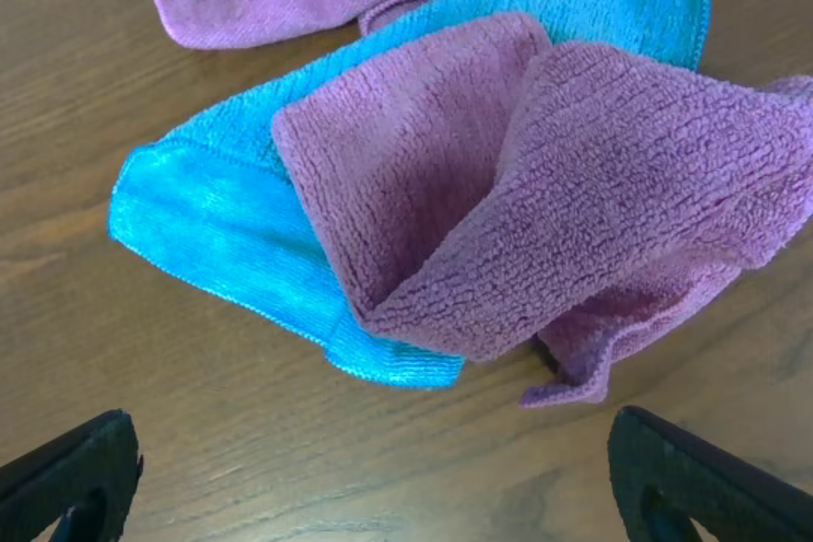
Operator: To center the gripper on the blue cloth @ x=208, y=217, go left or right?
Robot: left
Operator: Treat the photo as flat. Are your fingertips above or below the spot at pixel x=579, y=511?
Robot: above
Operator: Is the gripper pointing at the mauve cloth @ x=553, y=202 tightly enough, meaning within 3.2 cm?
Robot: nope
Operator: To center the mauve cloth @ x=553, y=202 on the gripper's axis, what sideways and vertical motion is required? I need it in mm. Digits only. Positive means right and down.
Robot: 55, -29
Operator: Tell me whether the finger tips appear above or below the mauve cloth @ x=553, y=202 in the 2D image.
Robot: below
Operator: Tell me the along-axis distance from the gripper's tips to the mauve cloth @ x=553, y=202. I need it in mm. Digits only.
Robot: 68
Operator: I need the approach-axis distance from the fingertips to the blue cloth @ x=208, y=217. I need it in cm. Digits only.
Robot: 15.8
